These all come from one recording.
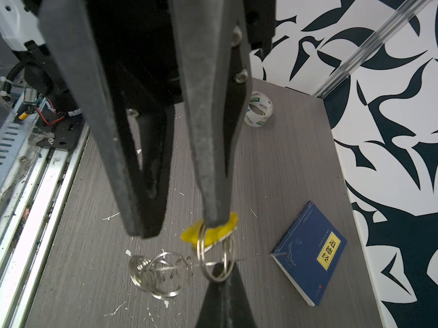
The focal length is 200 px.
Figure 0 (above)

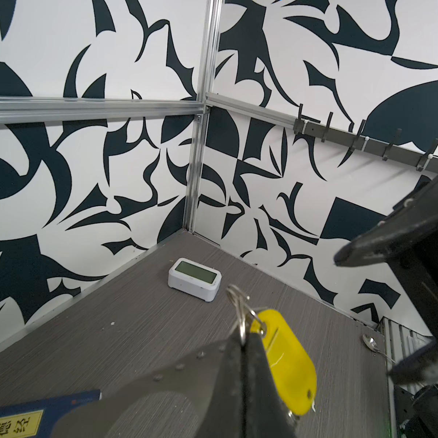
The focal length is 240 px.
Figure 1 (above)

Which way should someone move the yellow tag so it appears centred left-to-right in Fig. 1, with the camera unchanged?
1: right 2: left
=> 1
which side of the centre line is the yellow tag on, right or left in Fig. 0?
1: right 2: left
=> 1
